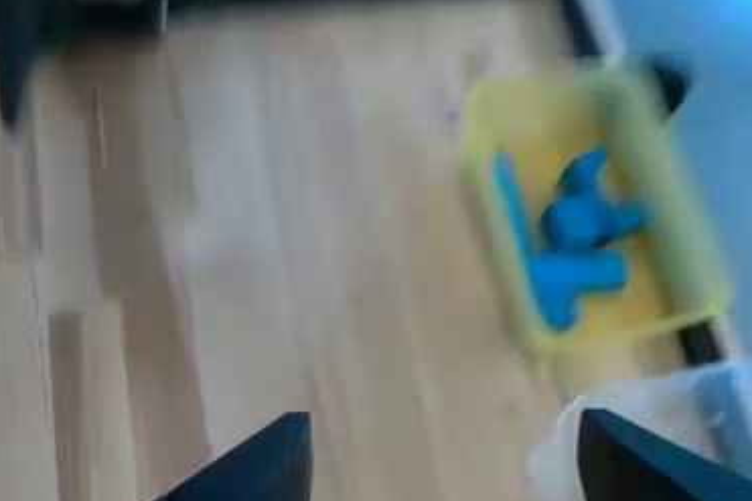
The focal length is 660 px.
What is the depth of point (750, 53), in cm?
172.8
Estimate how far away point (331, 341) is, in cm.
43.2
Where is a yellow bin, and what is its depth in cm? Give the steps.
Location: (538, 118)
Edge pixels: (488, 235), (684, 170)
Span in the image = sqrt((684 - 488)^2 + (235 - 170)^2) = 206 px
Actual span ≈ 14.0 cm
Depth = focal length * actual span / span in the image = 660 * 14.0 / 206 = 44.9 cm
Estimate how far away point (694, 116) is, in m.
1.64
